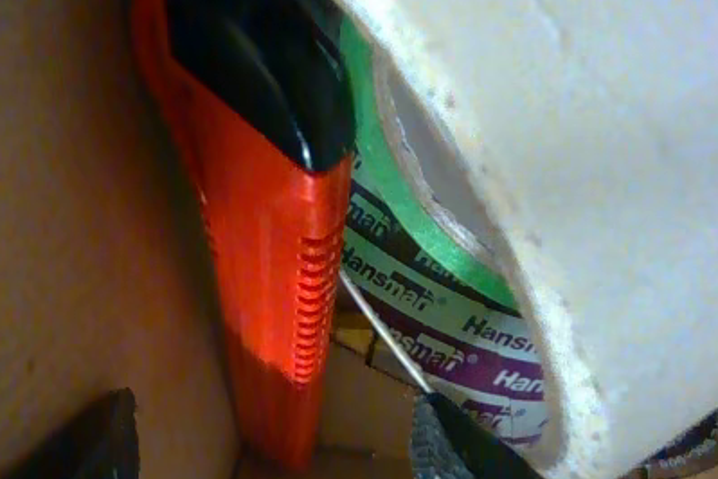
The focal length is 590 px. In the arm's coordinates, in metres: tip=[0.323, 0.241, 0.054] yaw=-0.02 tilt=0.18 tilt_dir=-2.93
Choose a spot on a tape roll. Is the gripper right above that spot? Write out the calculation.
Tape roll: pixel (576, 9)
Where the gripper would land: (295, 340)
Offset right in the picture ≈ 0.032 m
Offset up in the picture ≈ 0.065 m
Picture right, in the arm's axes = (cos(yaw), sin(yaw)) = (cos(-0.02), sin(-0.02)) = (1.000, -0.020)
Picture up, in the arm's axes = (-sin(yaw), cos(yaw)) = (0.020, 1.000)
Move = offset right × picture right + offset up × picture up = 0.032 × (1.000, -0.020) + 0.065 × (0.020, 1.000) = (0.033, 0.064) m
Goal = tip + move = (0.323, 0.241) + (0.033, 0.064) = (0.356, 0.305) m
Length of the move = √(0.033² + 0.064²) = 0.072 m
Lined up (within 0.02 m)? 0.072 ≥ 0.02, so no
